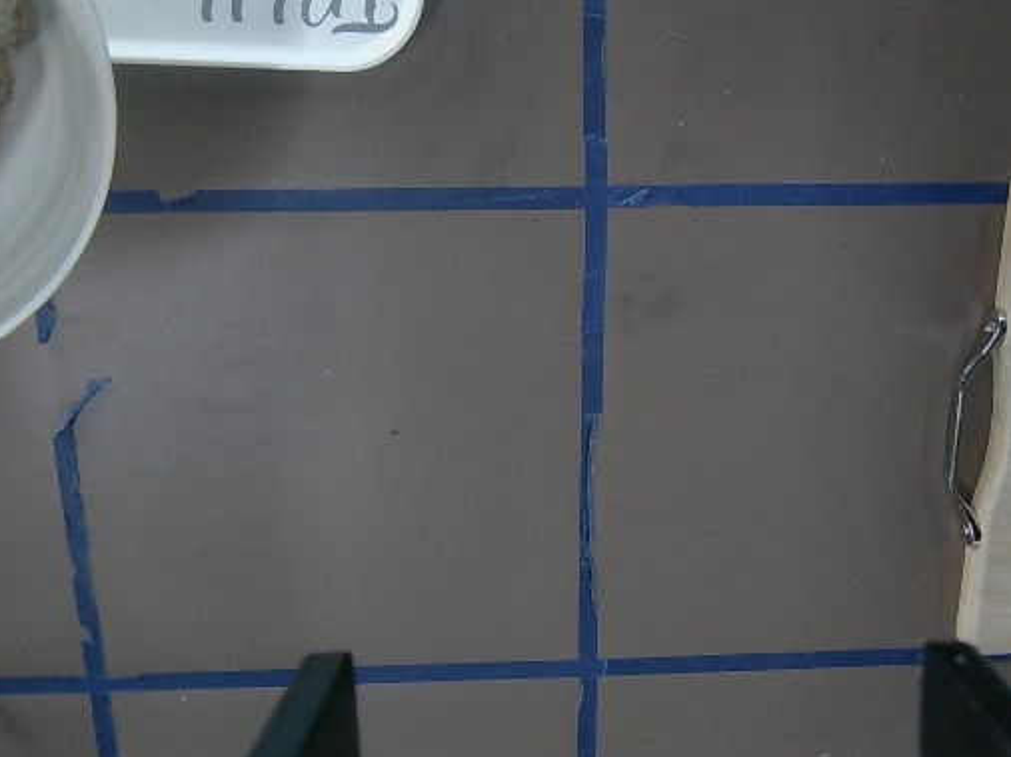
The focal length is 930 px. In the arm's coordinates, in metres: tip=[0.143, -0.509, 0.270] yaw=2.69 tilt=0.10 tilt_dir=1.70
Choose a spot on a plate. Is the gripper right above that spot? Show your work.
Plate: at (20, 232)
Where the gripper would land: (558, 345)
Gap right in the picture ≈ -0.209 m
Gap up in the picture ≈ 0.062 m
Picture right, in the arm's axes = (cos(yaw), sin(yaw)) = (cos(2.69), sin(2.69)) = (-0.900, 0.436)
Picture up, in the arm's axes = (-sin(yaw), cos(yaw)) = (-0.436, -0.900)
Move = gap right × picture right + gap up × picture up = -0.209 × (-0.900, 0.436) + 0.062 × (-0.436, -0.900) = (0.161, -0.147) m
New position = tip + move = (0.143, -0.509) + (0.161, -0.147) = (0.304, -0.656) m
Distance to move = √(0.161² + (-0.147)²) = 0.218 m
Lined up (within 0.02 m)? 0.218 ≥ 0.02, so no
